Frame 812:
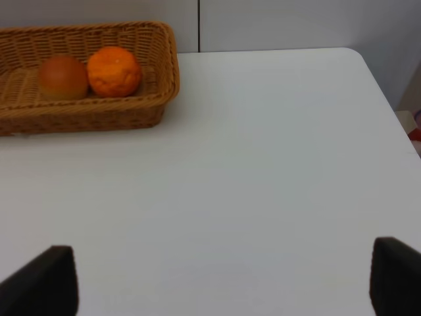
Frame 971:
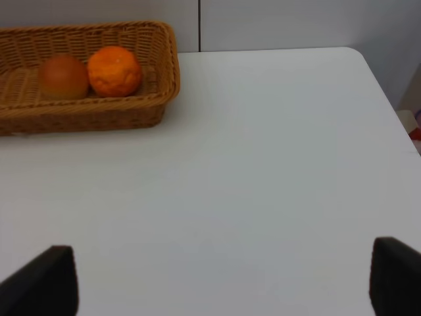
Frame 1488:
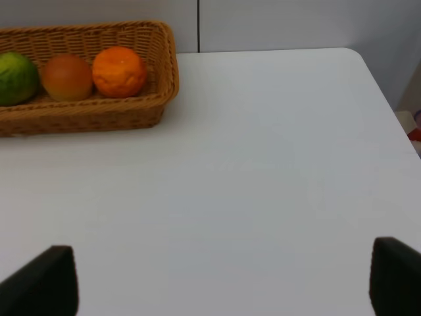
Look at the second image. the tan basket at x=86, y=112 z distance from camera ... 47.1 cm
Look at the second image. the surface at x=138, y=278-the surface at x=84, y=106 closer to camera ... the surface at x=138, y=278
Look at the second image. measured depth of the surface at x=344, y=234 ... 42.2 cm
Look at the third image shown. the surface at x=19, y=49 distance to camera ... 58.5 cm
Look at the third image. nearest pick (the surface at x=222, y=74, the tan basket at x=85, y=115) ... the tan basket at x=85, y=115
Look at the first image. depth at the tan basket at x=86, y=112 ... 47.0 cm
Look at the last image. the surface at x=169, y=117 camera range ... 54.6 cm
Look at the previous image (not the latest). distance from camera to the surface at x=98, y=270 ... 39.6 cm
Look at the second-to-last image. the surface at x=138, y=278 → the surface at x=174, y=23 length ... 39.4 cm
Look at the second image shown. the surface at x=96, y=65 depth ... 52.2 cm
